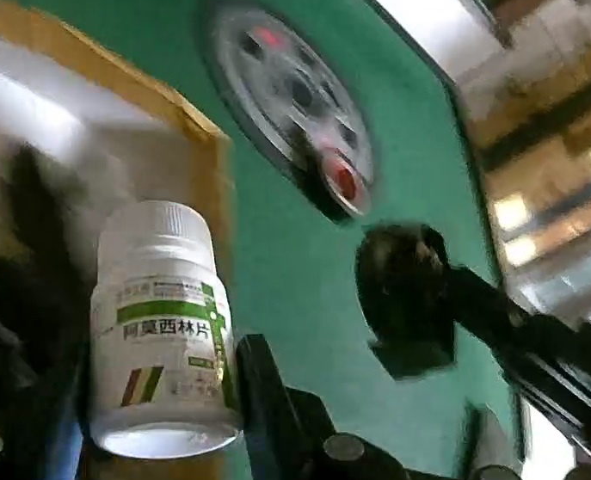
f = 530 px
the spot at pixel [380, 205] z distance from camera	49 centimeters.
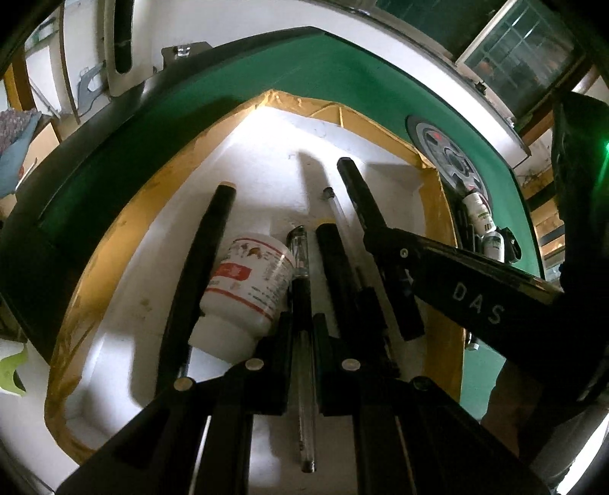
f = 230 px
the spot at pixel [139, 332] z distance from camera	10 centimeters.
